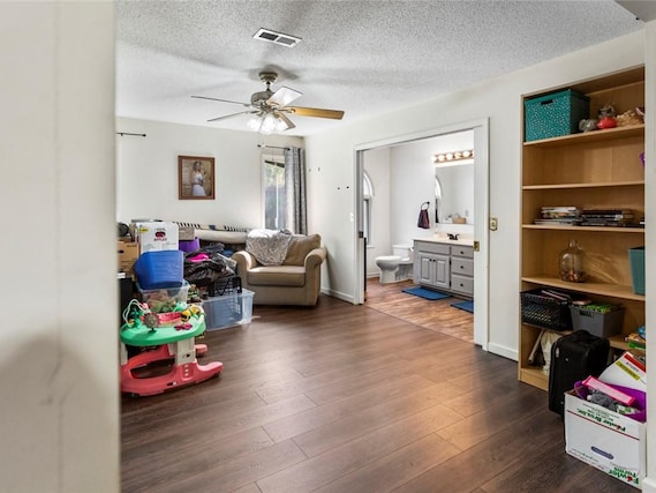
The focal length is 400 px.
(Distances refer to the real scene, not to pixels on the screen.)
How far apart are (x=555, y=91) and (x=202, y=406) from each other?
3.05 m

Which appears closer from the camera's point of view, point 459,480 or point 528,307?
point 459,480

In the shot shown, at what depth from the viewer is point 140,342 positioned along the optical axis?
2.60 metres

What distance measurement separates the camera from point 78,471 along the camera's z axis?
19.9 inches

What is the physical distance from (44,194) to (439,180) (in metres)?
6.27

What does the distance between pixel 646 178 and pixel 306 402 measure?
2112mm

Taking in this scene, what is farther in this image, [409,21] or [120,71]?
[120,71]

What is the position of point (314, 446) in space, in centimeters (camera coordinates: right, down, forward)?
(-7, 103, 207)

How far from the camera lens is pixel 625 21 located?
91.9 inches

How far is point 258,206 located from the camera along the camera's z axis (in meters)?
5.80

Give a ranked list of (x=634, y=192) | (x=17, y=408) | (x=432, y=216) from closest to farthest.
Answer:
(x=17, y=408) < (x=634, y=192) < (x=432, y=216)

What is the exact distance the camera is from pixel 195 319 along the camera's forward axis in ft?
9.71

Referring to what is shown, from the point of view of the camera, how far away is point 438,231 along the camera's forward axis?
634 cm

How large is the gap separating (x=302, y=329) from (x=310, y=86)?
232 cm

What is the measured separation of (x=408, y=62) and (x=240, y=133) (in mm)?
3190

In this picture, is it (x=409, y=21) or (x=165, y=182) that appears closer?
(x=409, y=21)

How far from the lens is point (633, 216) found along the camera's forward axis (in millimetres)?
2514

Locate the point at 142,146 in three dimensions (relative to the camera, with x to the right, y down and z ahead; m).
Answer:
(-2.30, -1.24, 4.94)

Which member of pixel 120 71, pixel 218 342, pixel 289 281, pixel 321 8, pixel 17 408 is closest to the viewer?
pixel 17 408

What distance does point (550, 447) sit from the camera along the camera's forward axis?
206 centimetres

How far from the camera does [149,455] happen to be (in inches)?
78.2

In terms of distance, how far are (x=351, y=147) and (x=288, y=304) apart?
2100 mm

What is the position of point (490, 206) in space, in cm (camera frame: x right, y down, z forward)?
(136, -34, 337)
